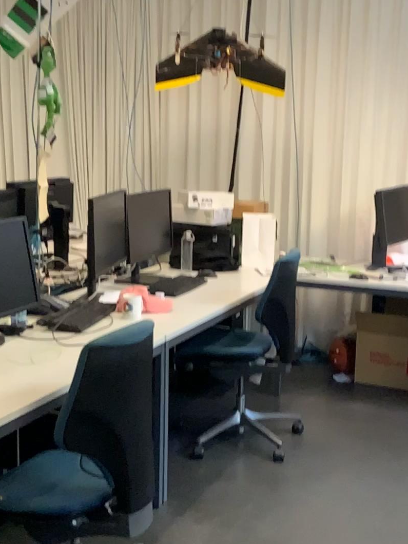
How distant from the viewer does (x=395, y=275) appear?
4.67m

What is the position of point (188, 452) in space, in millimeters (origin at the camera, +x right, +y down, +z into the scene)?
(-75, 859, 3887)

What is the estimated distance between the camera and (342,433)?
425 centimetres

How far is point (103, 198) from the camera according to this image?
3.73 metres

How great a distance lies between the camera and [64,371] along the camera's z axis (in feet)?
9.00

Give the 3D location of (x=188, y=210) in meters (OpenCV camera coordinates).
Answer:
(-0.09, -0.37, 4.94)

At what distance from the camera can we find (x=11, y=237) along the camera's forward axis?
10.4ft

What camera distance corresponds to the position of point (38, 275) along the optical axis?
3560mm

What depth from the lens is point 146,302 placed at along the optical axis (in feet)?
12.3

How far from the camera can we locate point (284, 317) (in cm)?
436

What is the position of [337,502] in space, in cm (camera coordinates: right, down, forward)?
(57, 98, 343)

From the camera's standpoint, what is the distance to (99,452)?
241 centimetres
